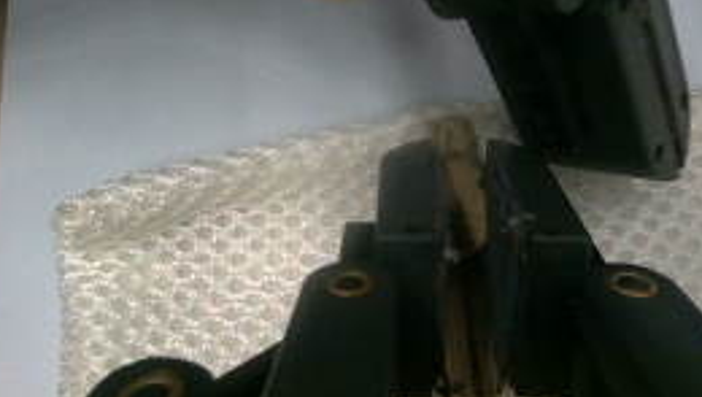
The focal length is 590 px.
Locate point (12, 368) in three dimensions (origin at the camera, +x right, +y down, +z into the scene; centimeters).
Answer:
(-6.2, 3.1, 11.5)

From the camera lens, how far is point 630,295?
6.6 cm

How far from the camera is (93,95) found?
0.430 ft

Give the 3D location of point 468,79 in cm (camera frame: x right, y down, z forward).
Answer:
(2.6, -2.6, 12.5)

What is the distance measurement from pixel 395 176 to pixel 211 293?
1.76 inches

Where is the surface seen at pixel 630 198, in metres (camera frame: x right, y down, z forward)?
(0.055, 0.000, 0.111)

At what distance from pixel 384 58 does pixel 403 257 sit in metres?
0.066

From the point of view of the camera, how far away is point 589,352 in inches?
2.68

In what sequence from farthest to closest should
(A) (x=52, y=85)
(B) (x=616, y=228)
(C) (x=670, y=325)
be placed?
(A) (x=52, y=85) > (B) (x=616, y=228) > (C) (x=670, y=325)

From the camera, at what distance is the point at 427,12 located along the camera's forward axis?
0.131 m

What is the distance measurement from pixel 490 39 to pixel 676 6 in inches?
2.81

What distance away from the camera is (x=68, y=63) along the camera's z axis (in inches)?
5.28

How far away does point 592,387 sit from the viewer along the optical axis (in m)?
0.070

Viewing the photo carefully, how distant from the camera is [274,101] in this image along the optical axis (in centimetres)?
12.7

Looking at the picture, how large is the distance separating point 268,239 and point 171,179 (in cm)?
2.1

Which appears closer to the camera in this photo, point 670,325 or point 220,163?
point 670,325

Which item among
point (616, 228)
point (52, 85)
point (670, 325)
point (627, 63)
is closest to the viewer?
point (670, 325)

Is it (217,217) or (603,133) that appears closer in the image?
(603,133)

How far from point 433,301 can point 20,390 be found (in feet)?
0.275

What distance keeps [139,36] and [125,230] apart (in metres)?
0.048

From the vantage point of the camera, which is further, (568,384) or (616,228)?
(616,228)

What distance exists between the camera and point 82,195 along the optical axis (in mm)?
112

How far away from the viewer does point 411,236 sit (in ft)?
0.244
